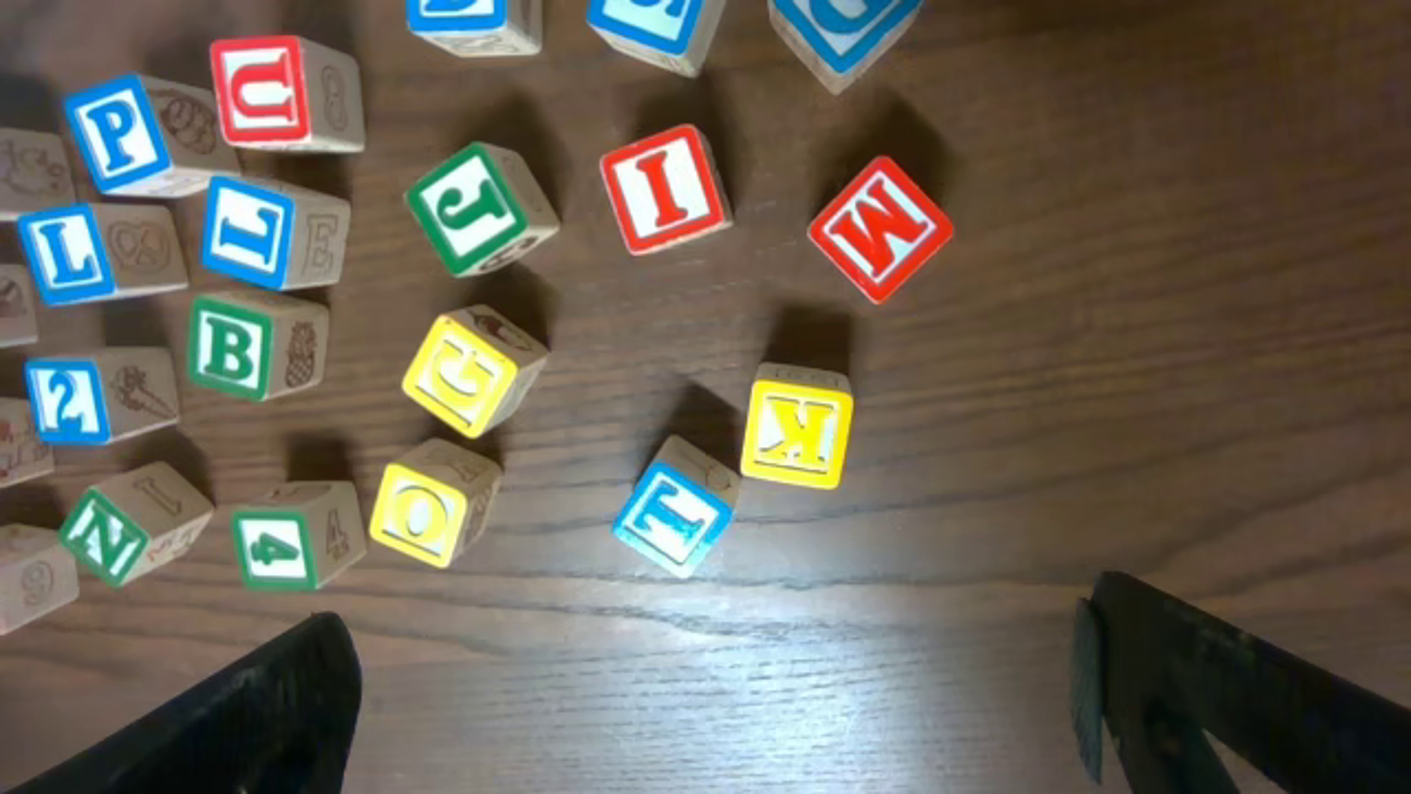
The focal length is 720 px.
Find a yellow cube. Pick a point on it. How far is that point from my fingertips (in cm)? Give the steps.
Where the fingertips would meet: at (696, 656), depth ≈ 9.5 cm
Yellow cube: at (801, 398), depth ≈ 21.2 cm
Forward = object depth - fingertip depth = 21.2 - 9.5 = 11.7 cm
Right of the fingertips ≈ 3.1 cm
Down from the fingertips ≈ -3.3 cm
Total distance = sqrt(forward^2 + right^2 + down^2) = sqrt(11.7^2 + 3.1^2 + (-3.3)^2) = 12.5 cm
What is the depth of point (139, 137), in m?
0.22
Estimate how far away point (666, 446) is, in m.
0.24
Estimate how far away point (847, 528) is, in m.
0.25
